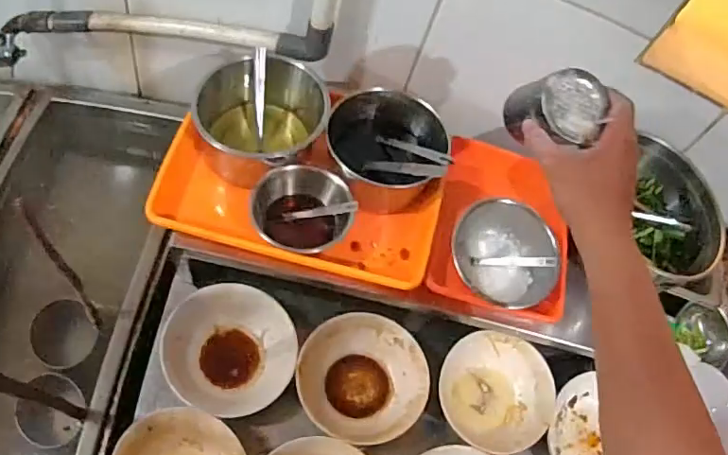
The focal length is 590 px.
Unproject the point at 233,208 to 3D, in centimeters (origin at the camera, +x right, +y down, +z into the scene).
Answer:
(-16.1, -2.7, 71.7)

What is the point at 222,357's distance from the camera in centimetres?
67.7

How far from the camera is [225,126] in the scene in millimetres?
730

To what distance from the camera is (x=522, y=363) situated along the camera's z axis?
73.1cm

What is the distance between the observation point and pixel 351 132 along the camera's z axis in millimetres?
792

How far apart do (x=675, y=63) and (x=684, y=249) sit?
0.253 m

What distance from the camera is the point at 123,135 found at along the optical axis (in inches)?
41.40

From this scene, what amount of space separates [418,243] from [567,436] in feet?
1.094

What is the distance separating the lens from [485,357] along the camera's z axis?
73.6 centimetres

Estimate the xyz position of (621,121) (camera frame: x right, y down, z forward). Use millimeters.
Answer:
(221, -101, 472)

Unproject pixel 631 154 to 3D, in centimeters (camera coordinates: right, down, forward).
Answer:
(23.0, -7.2, 47.1)

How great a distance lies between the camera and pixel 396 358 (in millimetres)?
701

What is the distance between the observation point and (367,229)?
0.699 metres

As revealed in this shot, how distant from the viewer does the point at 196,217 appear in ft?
2.252
